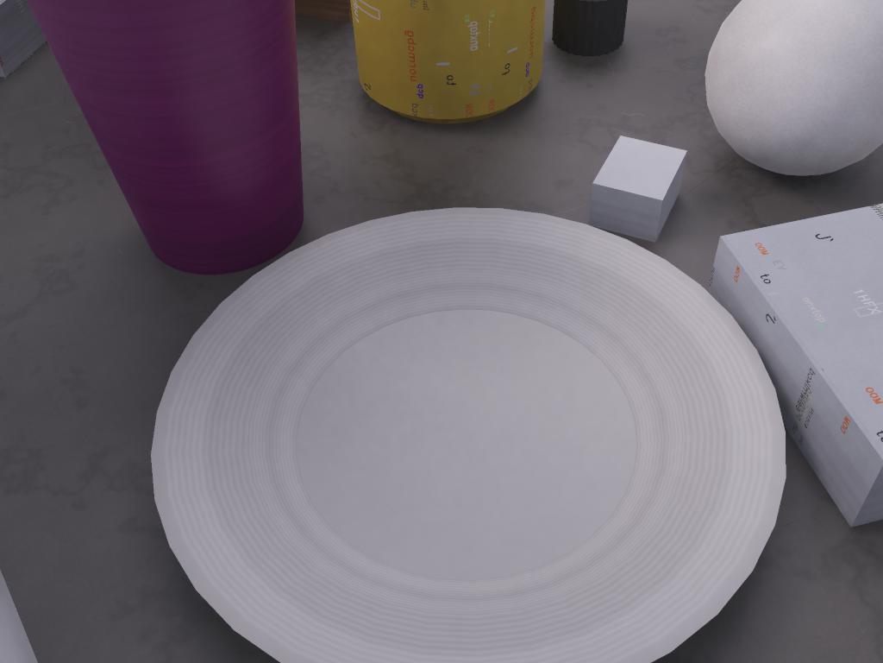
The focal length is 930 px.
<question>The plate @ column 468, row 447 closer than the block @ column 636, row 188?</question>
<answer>Yes.</answer>
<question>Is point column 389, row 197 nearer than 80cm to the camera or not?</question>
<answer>Yes.</answer>
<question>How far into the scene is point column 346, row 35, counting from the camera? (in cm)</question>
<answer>Approximately 40.9cm.</answer>
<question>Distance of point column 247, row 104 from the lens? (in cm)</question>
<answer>Approximately 25.9cm.</answer>
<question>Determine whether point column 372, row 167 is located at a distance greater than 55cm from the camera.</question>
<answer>No.</answer>
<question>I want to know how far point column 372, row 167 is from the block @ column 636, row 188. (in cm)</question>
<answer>Approximately 9.8cm.</answer>
